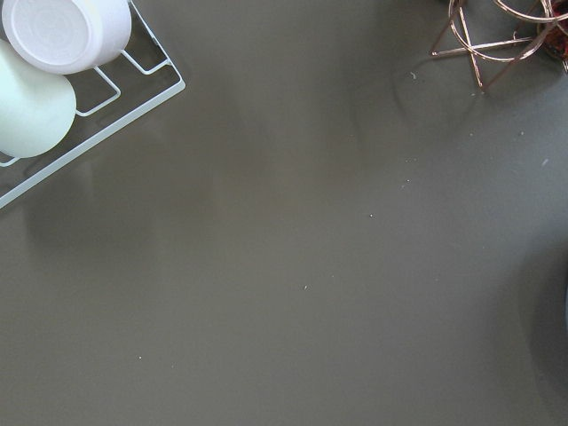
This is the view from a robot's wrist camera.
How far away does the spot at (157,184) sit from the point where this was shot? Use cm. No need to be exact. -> 40
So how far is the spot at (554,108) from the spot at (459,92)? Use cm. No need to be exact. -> 9
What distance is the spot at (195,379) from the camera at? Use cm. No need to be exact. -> 37
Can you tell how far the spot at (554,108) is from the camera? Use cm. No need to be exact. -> 40
